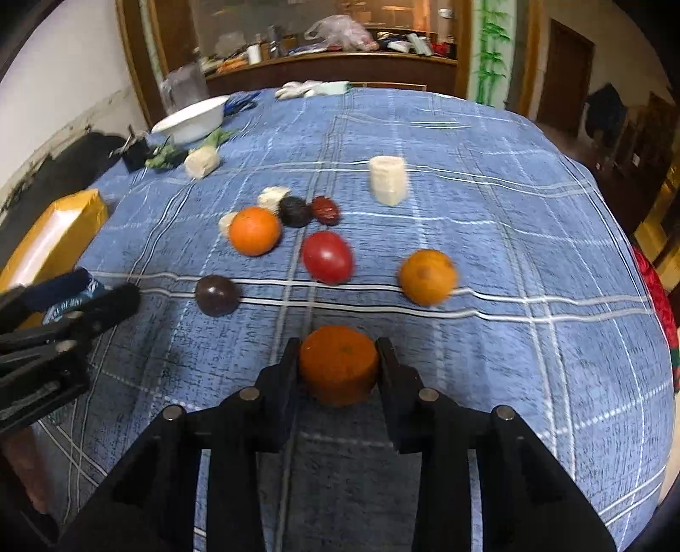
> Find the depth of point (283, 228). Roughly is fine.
18 cm from the camera.
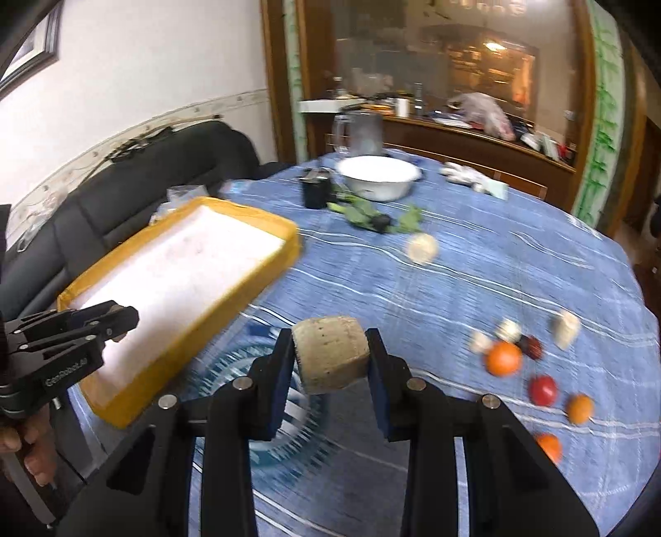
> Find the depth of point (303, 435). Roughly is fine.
15 cm from the camera.
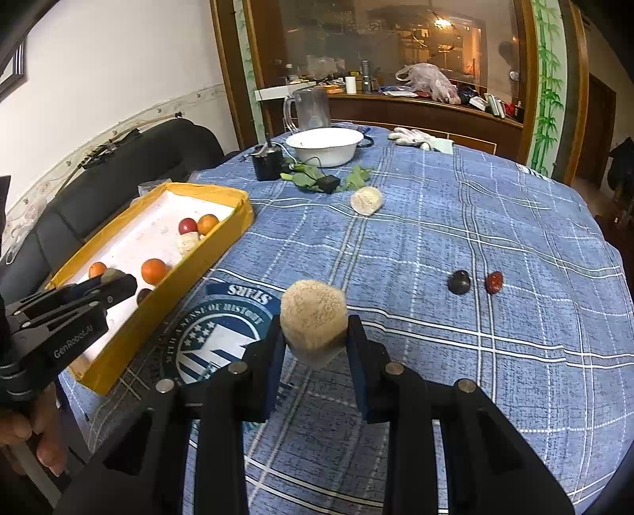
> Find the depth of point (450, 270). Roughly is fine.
22 cm from the camera.
